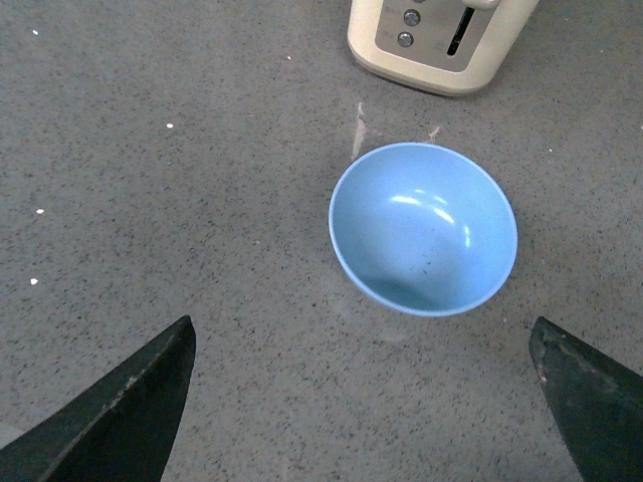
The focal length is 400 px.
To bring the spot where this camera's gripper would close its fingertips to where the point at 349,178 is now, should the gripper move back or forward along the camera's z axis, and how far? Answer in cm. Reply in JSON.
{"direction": "forward", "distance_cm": 18.8}

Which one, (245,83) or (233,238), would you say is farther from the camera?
(245,83)

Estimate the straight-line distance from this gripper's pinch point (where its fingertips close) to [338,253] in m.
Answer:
0.162

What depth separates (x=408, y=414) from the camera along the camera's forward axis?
0.909 ft

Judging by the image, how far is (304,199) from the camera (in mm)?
341

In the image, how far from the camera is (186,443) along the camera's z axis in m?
0.261

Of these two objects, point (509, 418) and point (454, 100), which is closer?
point (509, 418)

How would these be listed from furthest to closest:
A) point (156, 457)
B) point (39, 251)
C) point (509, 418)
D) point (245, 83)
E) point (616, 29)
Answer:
point (616, 29)
point (245, 83)
point (39, 251)
point (509, 418)
point (156, 457)

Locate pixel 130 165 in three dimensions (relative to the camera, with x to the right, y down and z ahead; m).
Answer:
(-0.166, -0.071, 0.345)

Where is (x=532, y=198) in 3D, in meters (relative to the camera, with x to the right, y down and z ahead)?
(0.189, -0.043, 0.355)

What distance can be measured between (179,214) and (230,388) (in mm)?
145

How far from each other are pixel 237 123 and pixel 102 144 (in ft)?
0.393

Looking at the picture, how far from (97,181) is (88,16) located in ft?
0.695

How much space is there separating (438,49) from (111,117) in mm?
298

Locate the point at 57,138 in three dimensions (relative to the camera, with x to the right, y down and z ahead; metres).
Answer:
(-0.234, -0.097, 0.352)

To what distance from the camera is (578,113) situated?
399 mm

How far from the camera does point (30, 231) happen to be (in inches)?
12.33

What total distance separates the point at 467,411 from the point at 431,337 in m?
0.055

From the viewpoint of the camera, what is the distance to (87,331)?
286 millimetres

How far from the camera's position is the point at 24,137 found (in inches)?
13.77

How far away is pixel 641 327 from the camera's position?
12.16 inches

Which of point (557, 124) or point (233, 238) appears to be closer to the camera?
point (233, 238)

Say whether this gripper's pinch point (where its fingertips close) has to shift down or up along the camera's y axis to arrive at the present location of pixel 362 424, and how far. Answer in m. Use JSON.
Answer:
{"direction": "down", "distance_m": 0.100}

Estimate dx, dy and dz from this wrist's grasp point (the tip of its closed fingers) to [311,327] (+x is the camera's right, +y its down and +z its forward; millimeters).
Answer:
(-16, 39, 196)

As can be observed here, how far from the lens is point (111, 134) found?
0.358 m

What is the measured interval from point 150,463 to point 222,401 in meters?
0.206

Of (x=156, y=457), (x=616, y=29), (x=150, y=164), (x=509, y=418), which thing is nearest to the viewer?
(x=156, y=457)
